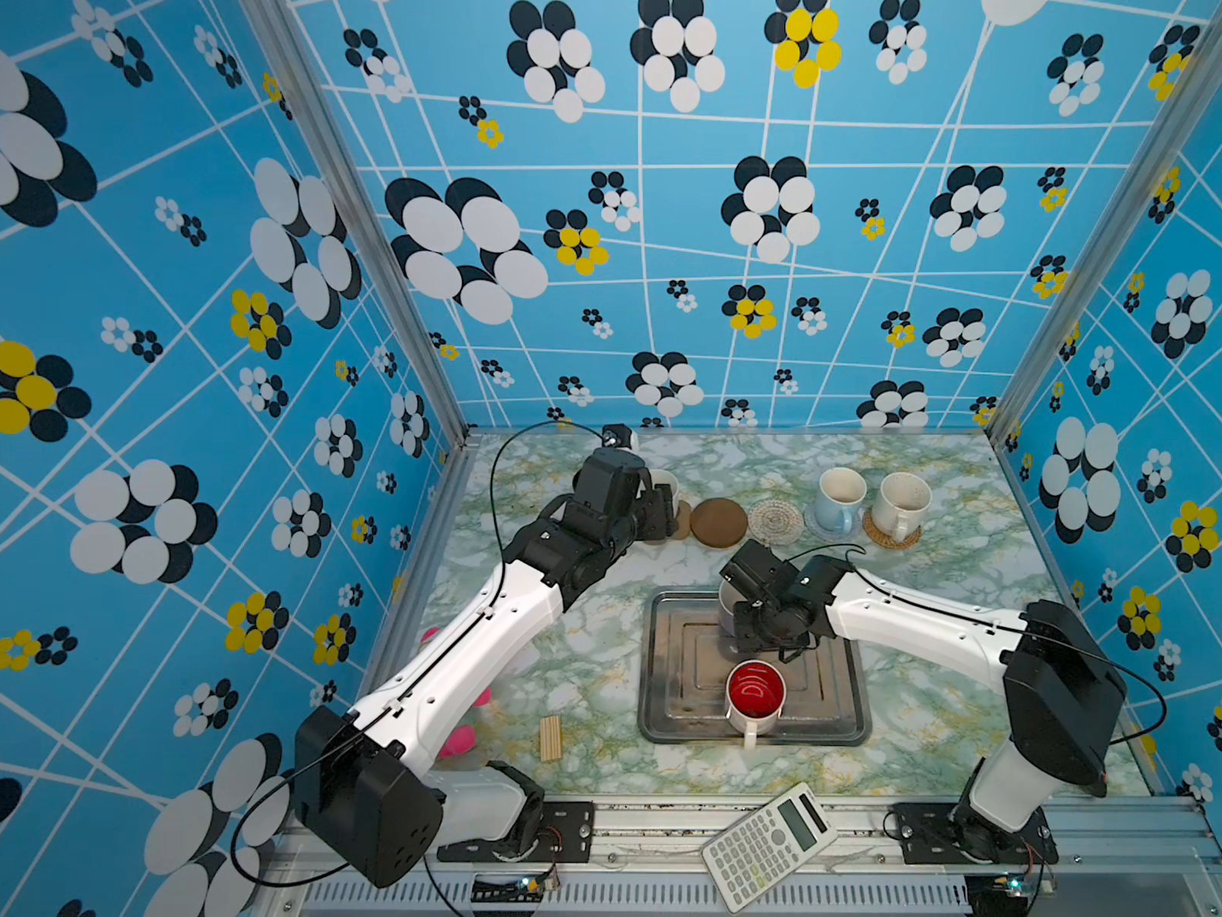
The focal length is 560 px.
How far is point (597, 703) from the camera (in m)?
0.870
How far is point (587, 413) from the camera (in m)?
1.236
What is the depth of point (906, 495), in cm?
103.6
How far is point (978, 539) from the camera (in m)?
1.051
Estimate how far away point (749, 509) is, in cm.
109.5
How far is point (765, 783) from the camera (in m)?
0.796
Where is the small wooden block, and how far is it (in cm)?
(550, 727), 82.8 cm
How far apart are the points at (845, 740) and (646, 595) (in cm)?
38.6
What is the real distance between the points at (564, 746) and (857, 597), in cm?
51.3
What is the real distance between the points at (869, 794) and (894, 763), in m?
0.060
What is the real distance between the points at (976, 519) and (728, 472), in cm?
48.6
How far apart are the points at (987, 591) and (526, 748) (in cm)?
80.1
